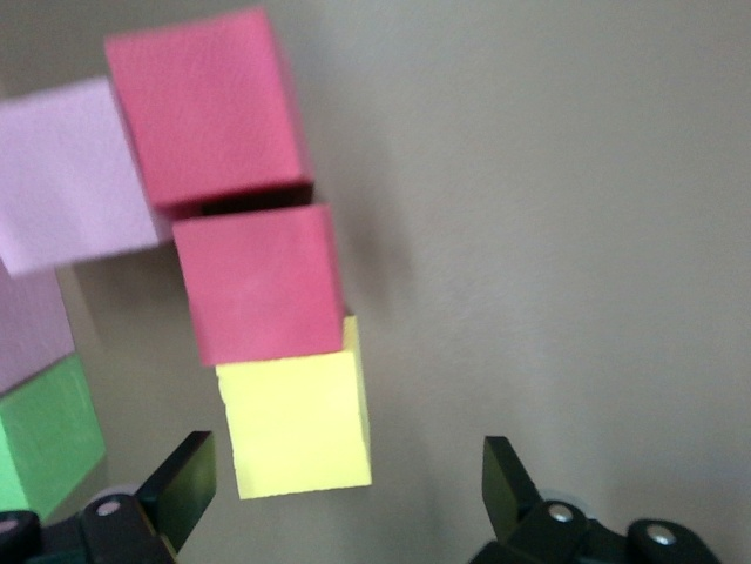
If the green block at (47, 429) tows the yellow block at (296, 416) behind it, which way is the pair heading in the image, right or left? left
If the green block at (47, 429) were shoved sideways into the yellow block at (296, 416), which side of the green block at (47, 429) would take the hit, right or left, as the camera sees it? right
